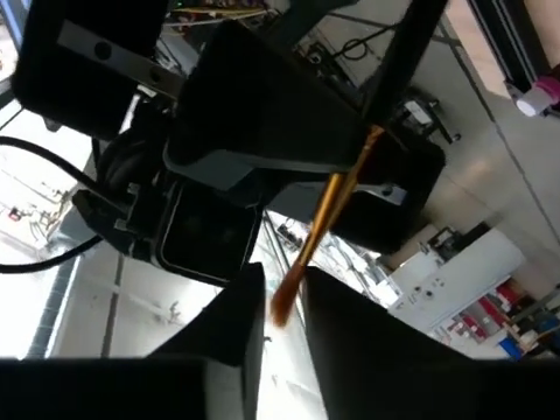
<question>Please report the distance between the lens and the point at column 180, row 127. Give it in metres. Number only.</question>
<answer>0.139</answer>
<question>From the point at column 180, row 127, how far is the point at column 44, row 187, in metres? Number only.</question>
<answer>2.394</answer>
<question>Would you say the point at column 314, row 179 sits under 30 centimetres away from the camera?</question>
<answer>yes</answer>
